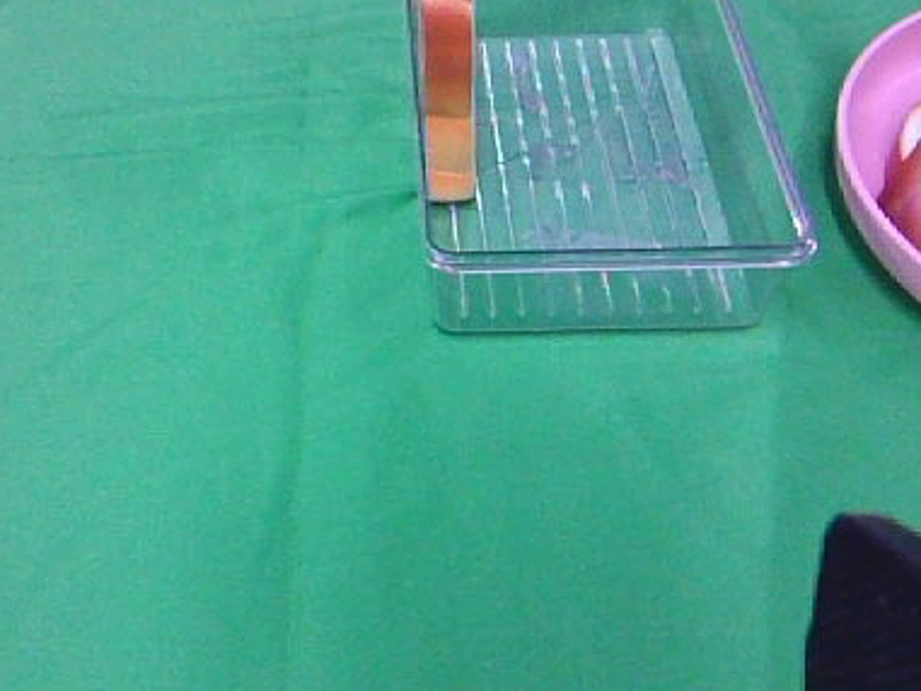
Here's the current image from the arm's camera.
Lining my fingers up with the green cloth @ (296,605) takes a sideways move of ten millimetres to the left.
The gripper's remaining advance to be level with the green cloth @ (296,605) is two hundred twenty millimetres.
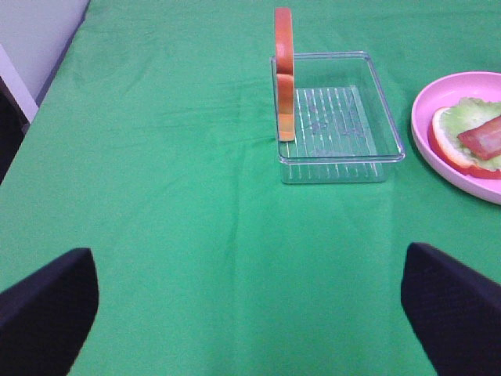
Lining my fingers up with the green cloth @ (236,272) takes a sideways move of ten millimetres to the left.
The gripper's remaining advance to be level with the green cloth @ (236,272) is two hundred twenty millimetres.
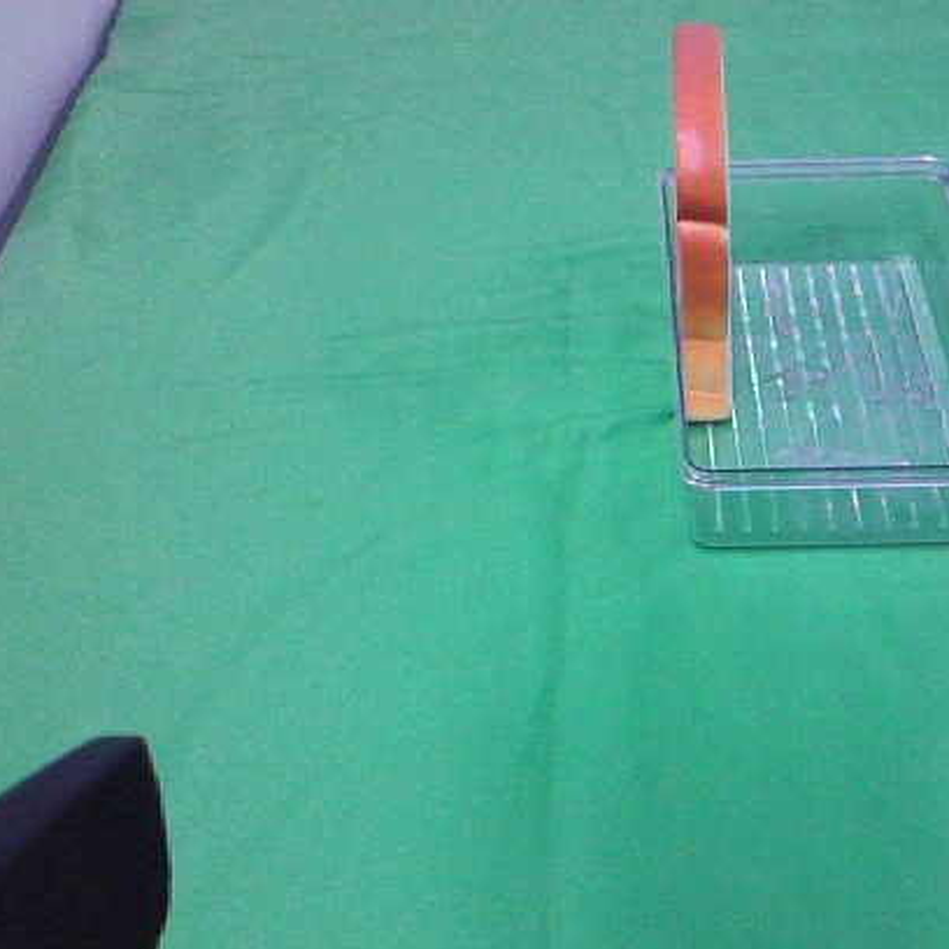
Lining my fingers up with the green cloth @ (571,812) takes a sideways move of twelve millimetres to the left.
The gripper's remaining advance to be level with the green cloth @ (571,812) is two hundred eighteen millimetres.
